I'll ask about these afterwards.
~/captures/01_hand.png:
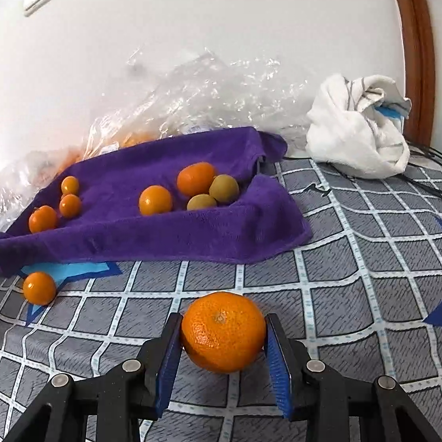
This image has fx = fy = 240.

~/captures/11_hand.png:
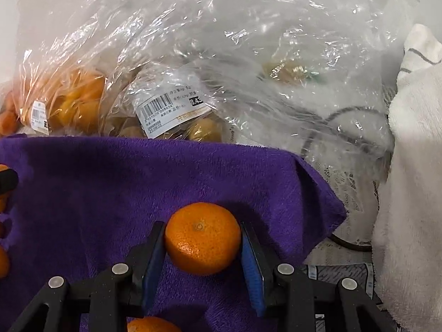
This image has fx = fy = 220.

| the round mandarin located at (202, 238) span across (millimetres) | 37 |
